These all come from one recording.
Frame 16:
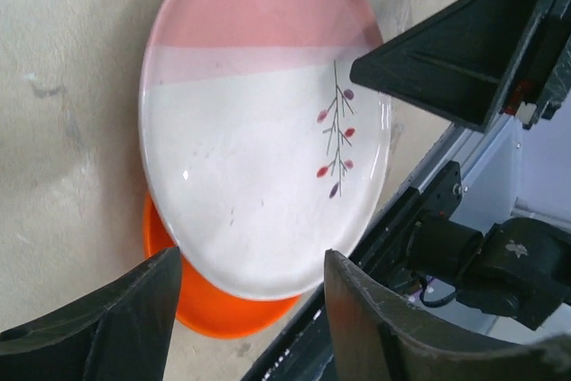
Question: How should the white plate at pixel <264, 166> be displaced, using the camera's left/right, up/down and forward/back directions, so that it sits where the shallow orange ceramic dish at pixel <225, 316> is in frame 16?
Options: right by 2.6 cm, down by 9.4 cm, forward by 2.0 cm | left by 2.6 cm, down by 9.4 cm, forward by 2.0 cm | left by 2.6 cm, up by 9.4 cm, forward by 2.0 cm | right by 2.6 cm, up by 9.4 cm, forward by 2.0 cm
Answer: left by 2.6 cm, down by 9.4 cm, forward by 2.0 cm

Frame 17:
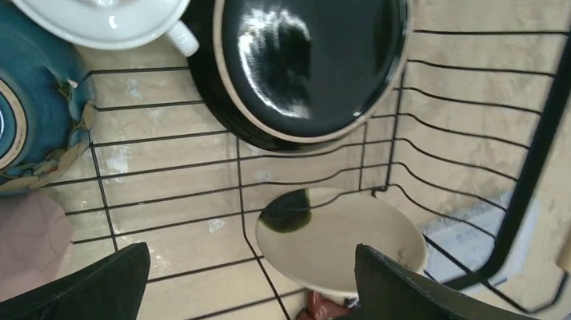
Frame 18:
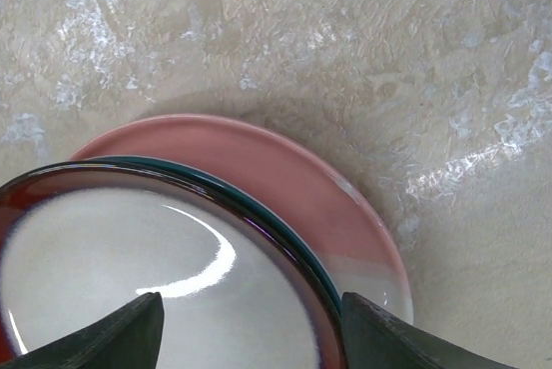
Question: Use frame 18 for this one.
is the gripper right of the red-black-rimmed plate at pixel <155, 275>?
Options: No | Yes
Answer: Yes

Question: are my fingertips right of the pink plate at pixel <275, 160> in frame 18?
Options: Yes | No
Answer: No

